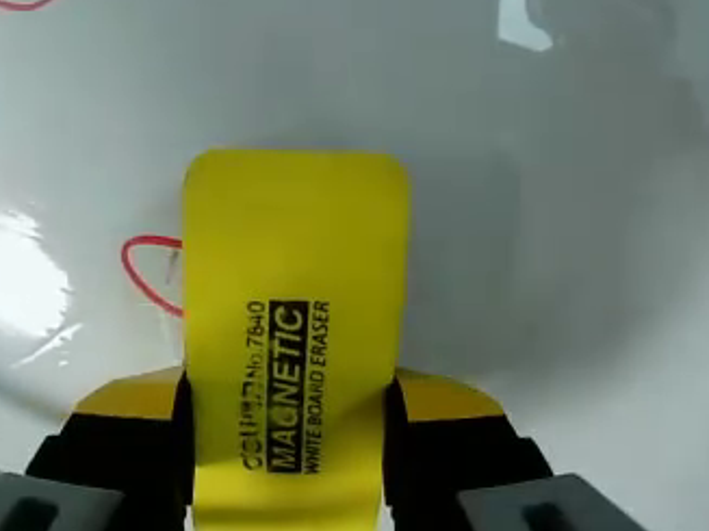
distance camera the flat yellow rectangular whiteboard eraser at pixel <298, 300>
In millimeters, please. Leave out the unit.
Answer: 90
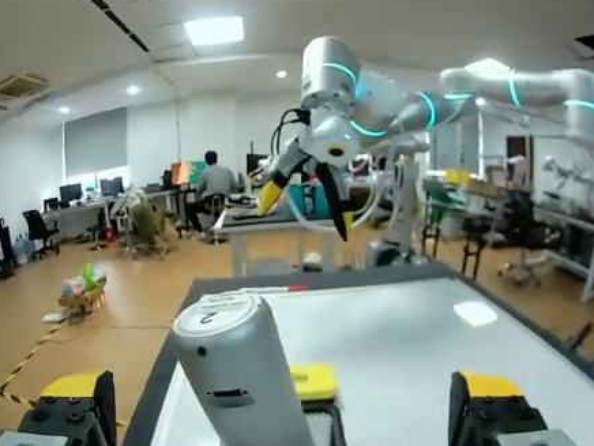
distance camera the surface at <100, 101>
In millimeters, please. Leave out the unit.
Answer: 3718
